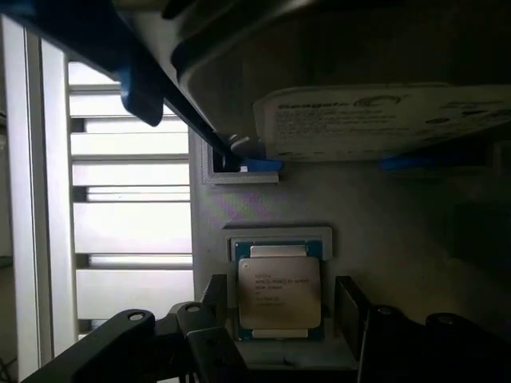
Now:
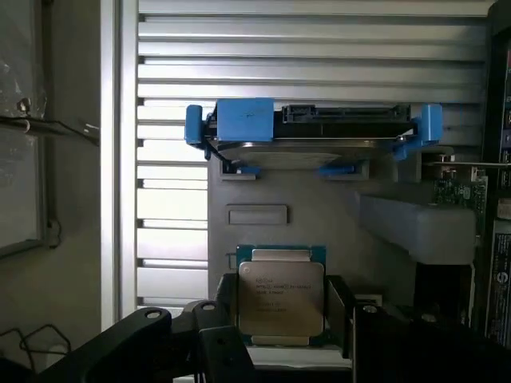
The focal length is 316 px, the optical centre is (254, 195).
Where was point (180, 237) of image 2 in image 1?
[147, 282]
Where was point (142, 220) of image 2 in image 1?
[85, 255]
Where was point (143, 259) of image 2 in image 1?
[89, 319]
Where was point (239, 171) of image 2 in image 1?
[244, 167]
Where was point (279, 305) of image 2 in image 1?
moved
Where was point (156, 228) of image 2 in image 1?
[108, 268]
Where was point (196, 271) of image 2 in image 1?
hidden
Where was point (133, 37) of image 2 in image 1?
out of view
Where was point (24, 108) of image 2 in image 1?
out of view
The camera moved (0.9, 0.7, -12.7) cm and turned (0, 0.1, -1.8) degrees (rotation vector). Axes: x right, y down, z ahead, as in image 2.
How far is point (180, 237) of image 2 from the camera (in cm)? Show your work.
Same point in image 1: (147, 282)
Lens distortion: small
With the camera's turn undone = (147, 282) rotated by (0, -0.1, 1.8) degrees = (144, 279)
Parallax in y = 279 - 237 = 42 px
Pixels from centre = 279 - 195 = 84 px
Depth = (focal length * move down - pixels from centre * move ahead) / parallax = (316 * 0.7 - 84 * (-12.7)) / 42 = (221.2 - (-1066.8)) / 42 = 1288 / 42 = 30.7 cm
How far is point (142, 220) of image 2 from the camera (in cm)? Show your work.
Same point in image 1: (85, 255)
Lens distortion: small
With the camera's turn undone = (85, 255) rotated by (0, -0.1, 1.8) degrees = (82, 250)
Parallax in x = 82 - 142 = -60 px
Pixels from centre = 82 - 254 = -172 px
Depth = (focal length * move right - pixels from centre * move ahead) / parallax = (316 * 0.9 - (-172) * (-12.7)) / (-60) = (284.4 - 2184.4) / (-60) = -1900 / (-60) = 31.7 cm
